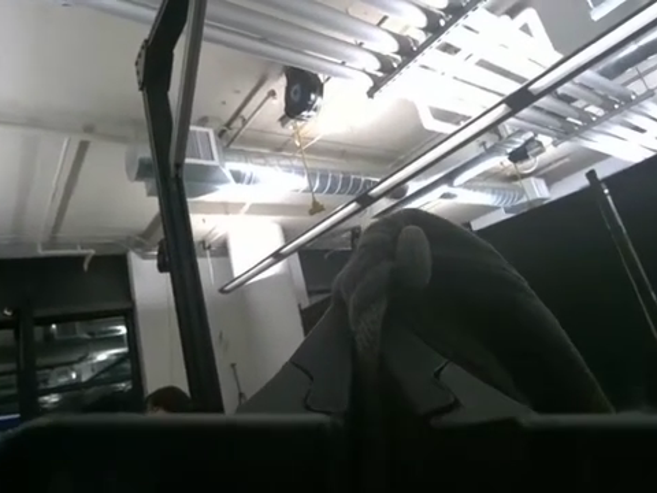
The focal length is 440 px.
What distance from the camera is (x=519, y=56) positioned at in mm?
2450

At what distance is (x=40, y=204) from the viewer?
3.363m

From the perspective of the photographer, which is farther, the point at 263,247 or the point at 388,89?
the point at 263,247

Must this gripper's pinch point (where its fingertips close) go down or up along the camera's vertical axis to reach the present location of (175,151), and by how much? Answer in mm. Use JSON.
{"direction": "up", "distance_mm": 170}

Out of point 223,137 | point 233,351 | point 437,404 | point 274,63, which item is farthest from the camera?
point 233,351

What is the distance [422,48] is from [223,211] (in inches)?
87.84

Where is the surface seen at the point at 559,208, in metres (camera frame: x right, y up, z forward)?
(0.917, 0.150, 1.782)

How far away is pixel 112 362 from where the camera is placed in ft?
13.315

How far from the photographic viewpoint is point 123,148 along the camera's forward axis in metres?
2.968

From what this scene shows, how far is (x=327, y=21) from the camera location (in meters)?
1.996

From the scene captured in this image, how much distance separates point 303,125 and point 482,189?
1.716 metres

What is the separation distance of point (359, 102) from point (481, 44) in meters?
0.932

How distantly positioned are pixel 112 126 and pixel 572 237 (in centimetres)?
260.5

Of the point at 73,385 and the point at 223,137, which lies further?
the point at 73,385

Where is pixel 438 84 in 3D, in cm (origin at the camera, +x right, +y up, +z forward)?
(61.3, 90.5, 249.1)

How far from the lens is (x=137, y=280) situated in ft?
14.446

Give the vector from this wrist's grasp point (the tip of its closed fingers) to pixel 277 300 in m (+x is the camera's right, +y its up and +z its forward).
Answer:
(-0.547, -0.546, 4.530)

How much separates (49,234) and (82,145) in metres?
1.347

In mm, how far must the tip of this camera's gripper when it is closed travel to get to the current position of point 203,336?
555

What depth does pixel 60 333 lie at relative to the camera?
3953 mm

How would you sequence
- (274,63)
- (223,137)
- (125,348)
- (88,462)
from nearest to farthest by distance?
(88,462) < (274,63) < (223,137) < (125,348)

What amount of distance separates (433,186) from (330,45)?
189.7cm

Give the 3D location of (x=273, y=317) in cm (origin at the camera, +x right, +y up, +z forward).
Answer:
(-58.0, -73.5, 461.2)

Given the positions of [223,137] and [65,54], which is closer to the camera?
[65,54]

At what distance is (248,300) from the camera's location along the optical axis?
4.749m

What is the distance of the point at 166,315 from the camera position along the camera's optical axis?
4413mm

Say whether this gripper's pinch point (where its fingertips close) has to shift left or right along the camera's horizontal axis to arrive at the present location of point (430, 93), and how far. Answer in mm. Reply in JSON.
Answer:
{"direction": "right", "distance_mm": 576}
